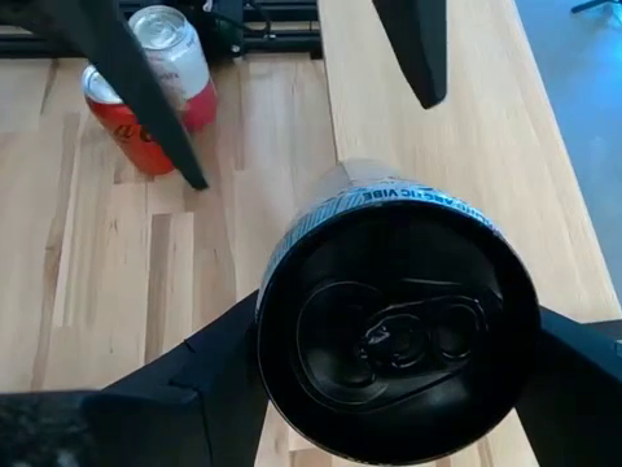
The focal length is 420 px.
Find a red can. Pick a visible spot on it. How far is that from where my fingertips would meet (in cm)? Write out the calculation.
Where the fingertips would meet: pixel (396, 304), depth ~ 10.9 cm
Red can: pixel (112, 112), depth ~ 36.9 cm
Forward = object depth - fingertip depth = 36.9 - 10.9 = 26.0 cm
Right of the fingertips ~ -22.6 cm
Down from the fingertips ~ -12.6 cm
Total distance = sqrt(forward**2 + right**2 + down**2) = sqrt(26.0**2 + (-22.6)**2 + (-12.6)**2) = 36.7 cm
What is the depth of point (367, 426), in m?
0.082
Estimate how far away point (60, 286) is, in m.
0.418
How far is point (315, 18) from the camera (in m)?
0.568
